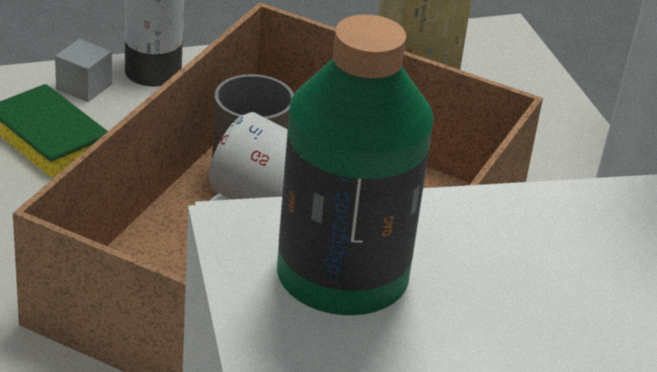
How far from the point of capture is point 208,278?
0.698 metres

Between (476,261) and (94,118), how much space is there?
2.767 ft

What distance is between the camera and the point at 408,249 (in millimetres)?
683

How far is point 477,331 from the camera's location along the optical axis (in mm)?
685

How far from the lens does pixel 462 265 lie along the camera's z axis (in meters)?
0.722

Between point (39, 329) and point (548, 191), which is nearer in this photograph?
point (548, 191)

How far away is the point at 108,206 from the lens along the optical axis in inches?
51.90

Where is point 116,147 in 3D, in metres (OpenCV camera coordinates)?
(-0.183, -0.033, 1.294)

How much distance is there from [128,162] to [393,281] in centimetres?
67.5

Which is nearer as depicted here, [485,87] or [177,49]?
[485,87]

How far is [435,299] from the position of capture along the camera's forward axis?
0.700 m

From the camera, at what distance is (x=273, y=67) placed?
150.4 cm

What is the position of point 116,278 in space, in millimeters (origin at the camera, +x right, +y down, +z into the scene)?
(-165, 72, 1166)

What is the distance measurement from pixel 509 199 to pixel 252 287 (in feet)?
0.498

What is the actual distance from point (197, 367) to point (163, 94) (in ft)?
2.073

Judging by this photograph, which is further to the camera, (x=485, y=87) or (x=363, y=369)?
(x=485, y=87)

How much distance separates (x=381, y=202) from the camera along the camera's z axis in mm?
649
